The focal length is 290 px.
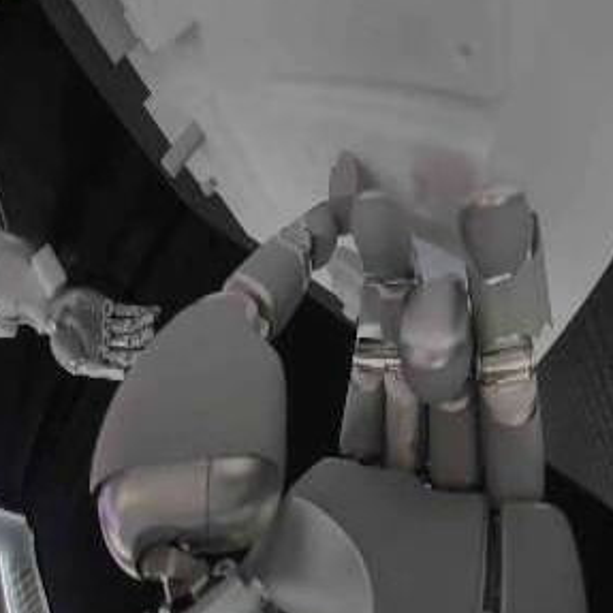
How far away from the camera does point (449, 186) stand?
0.315 ft

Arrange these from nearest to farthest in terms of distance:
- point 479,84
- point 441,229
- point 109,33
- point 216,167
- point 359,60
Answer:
1. point 479,84
2. point 359,60
3. point 441,229
4. point 109,33
5. point 216,167

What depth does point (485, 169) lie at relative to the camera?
8.0cm

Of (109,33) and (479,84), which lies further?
(109,33)

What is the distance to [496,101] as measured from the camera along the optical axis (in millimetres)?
67

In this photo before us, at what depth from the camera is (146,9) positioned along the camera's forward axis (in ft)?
0.350

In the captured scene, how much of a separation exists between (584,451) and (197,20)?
1.208 ft

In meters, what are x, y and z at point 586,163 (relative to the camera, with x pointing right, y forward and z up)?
(0.081, 0.057, 0.034)

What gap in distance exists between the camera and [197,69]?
160mm

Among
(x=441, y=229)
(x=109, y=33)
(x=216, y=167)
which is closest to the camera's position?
(x=441, y=229)

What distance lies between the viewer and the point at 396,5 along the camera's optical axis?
60mm

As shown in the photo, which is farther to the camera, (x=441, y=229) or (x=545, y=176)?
(x=441, y=229)

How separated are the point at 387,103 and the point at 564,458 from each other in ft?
0.995

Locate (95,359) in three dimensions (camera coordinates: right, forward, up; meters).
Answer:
(-0.275, 0.328, -0.056)

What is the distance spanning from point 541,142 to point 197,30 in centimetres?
16.9

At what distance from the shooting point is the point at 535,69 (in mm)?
52

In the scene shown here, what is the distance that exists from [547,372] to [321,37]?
19.3 cm

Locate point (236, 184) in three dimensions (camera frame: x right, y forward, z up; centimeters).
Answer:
(-6.4, 25.3, 8.6)

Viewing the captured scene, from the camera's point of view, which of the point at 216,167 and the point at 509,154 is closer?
the point at 509,154

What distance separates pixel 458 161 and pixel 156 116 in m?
0.272

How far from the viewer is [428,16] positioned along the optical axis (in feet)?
0.187

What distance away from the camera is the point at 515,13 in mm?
46

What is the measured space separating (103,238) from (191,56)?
70.5cm
